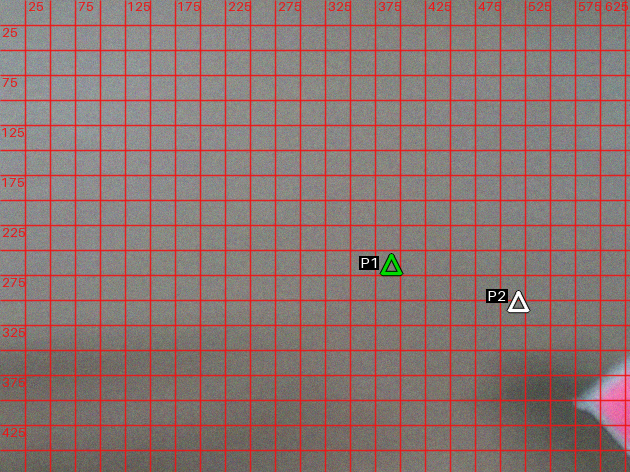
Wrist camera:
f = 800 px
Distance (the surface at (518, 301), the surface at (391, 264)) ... 111 millimetres
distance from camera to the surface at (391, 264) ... 576 millimetres
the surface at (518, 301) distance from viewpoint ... 619 millimetres
